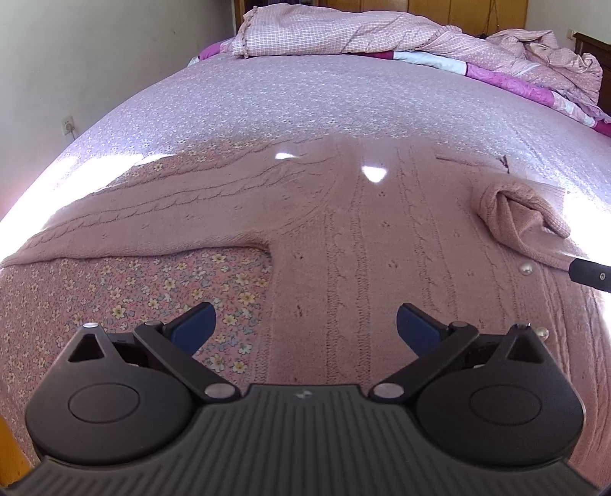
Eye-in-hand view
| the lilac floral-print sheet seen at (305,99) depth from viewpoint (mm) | 494 |
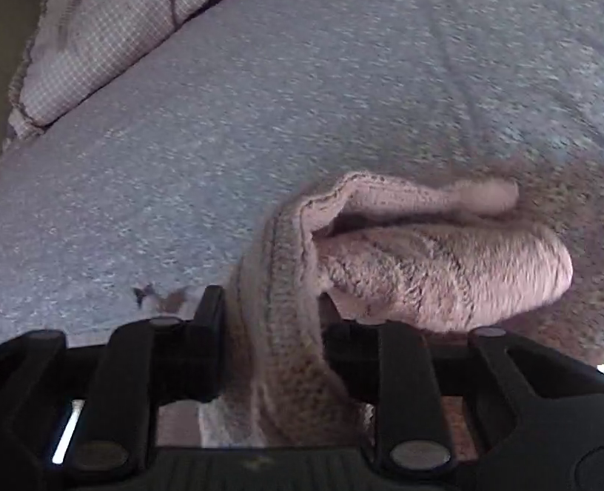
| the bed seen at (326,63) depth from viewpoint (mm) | 497 |
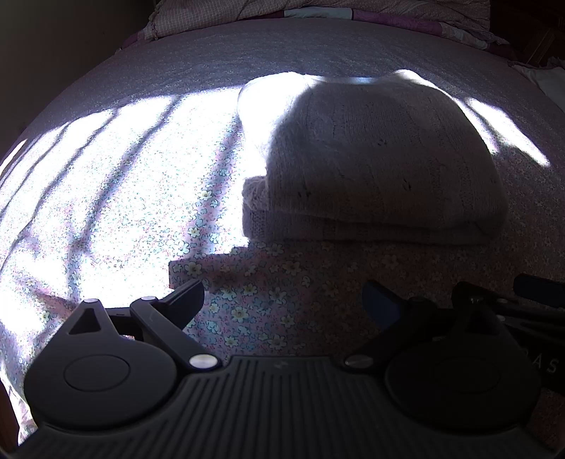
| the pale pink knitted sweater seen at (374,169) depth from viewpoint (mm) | 157 |
